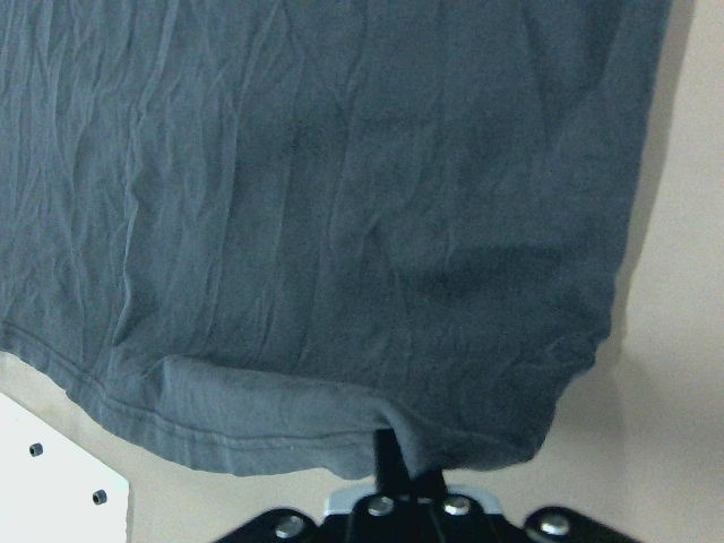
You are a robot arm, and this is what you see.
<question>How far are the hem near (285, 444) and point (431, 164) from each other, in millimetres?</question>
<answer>about 133 mm</answer>
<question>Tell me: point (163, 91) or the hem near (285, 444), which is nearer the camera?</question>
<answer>the hem near (285, 444)</answer>
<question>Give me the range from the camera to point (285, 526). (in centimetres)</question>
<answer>about 10.2 cm</answer>
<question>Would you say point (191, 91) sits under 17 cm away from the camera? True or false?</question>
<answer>false</answer>
